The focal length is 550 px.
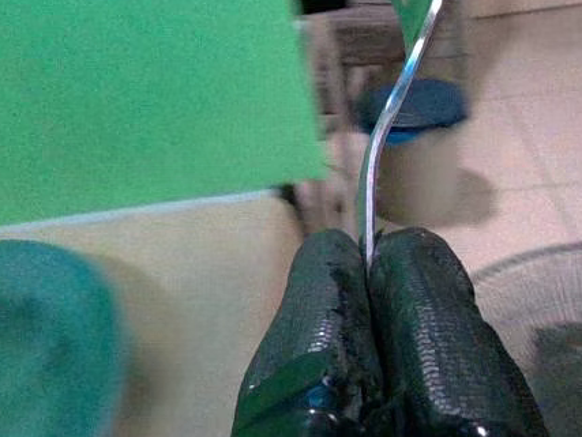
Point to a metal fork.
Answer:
[405, 78]

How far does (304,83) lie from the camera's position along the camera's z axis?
0.29 metres

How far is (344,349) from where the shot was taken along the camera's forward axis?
2.53 inches

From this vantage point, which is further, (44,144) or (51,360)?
(44,144)

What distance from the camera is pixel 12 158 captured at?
0.34 m

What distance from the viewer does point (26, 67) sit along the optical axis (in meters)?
0.30

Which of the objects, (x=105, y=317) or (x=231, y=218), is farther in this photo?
(x=231, y=218)

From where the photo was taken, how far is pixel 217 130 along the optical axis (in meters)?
0.31

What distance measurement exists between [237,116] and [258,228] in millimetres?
65

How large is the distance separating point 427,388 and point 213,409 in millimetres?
187

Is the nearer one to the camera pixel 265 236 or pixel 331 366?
pixel 331 366

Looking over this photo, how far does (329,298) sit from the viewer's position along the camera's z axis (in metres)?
0.07

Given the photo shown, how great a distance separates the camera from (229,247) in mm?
315

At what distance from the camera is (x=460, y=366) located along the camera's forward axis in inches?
2.38

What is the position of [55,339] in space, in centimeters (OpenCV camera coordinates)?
(-10.0, 5.2, 24.4)

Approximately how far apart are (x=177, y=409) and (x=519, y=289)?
0.38 meters

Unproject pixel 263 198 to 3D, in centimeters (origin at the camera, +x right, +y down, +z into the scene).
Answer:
(-1.6, -1.3, 34.2)
